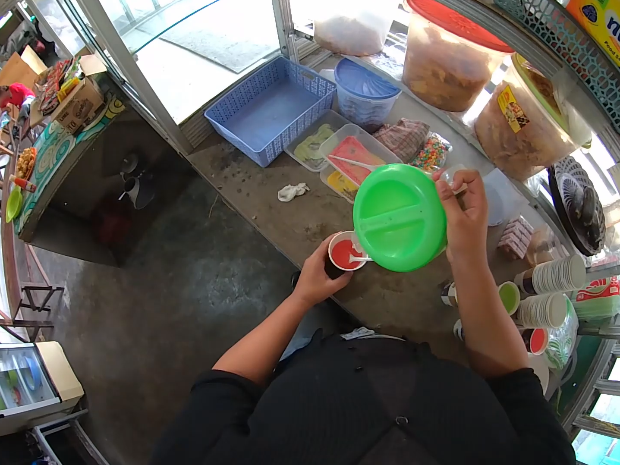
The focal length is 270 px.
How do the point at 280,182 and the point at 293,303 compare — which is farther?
the point at 280,182

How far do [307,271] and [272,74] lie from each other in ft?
1.898

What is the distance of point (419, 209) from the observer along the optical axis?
33.0 cm

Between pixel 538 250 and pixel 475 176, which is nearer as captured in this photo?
pixel 475 176

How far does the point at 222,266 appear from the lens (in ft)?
5.080

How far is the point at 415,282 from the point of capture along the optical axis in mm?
566

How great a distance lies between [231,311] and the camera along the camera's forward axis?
4.871 feet

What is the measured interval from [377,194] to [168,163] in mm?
1894

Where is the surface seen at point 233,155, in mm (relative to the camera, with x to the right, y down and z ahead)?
(-203, -204, 660)

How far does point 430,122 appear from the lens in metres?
0.703

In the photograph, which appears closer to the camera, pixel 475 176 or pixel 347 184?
pixel 475 176

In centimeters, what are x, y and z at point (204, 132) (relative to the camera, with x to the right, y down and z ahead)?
(-29.1, -27.6, 65.1)

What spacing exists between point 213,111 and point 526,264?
976 millimetres

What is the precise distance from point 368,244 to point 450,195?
0.149 meters

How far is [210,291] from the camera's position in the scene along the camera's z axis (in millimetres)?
1527

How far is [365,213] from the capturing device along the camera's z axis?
401mm

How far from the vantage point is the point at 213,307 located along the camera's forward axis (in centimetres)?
150.0

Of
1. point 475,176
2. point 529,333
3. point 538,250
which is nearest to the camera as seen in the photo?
point 475,176

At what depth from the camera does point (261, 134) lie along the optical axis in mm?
685

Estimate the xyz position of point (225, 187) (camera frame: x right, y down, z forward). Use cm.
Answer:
(-21.2, -11.3, 63.4)

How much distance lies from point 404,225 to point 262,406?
1.047ft

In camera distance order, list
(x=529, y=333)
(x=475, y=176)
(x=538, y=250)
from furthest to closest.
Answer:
(x=538, y=250), (x=529, y=333), (x=475, y=176)

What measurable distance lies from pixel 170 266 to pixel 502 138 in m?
1.846
